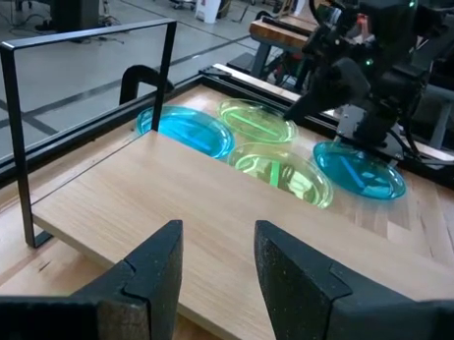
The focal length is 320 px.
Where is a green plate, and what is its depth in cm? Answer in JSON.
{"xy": [254, 121], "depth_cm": 61.5}
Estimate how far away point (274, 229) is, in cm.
9.6
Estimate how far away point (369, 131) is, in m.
0.595
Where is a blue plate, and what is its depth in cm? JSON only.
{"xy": [359, 171], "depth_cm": 53.7}
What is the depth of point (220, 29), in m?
4.770
